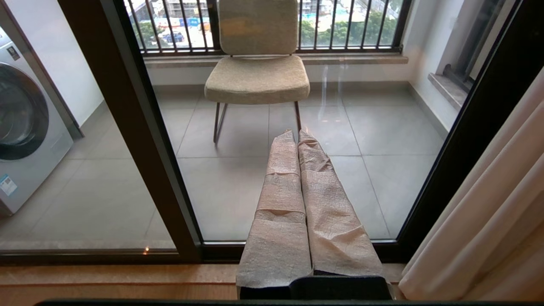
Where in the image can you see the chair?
(256,72)

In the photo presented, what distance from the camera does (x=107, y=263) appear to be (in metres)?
1.165
